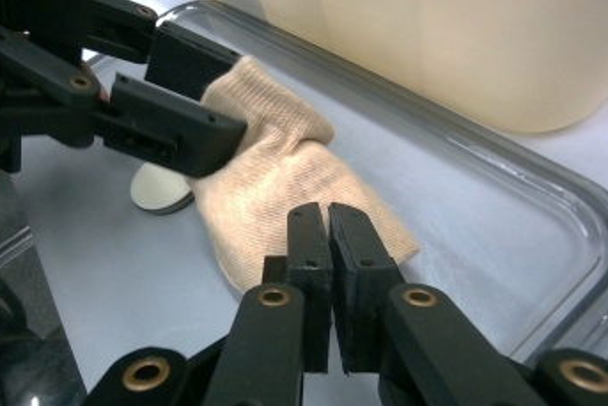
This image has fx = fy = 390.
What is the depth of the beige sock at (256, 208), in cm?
11.8
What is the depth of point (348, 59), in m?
0.189
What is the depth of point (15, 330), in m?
0.150
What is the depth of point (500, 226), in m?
0.126
